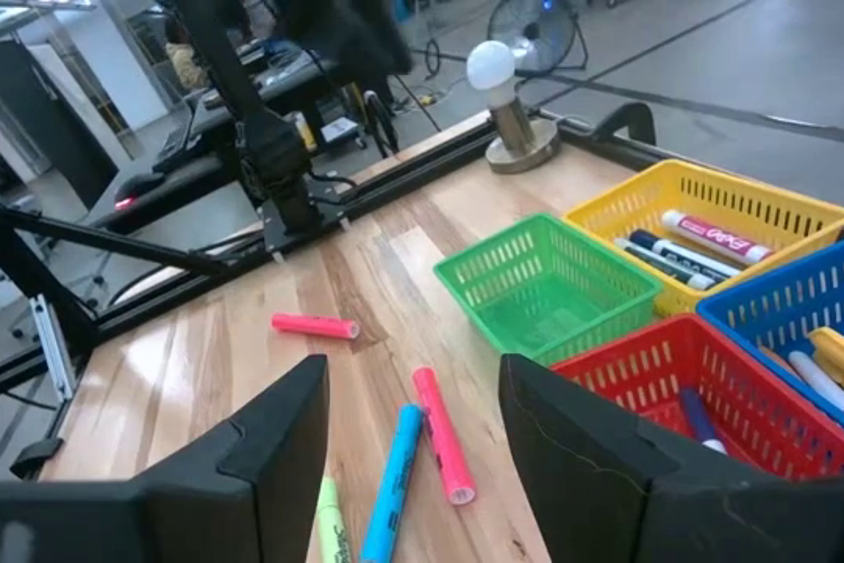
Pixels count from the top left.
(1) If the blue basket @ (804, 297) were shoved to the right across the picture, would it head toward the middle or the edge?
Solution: the edge
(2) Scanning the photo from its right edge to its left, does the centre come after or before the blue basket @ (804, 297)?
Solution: after
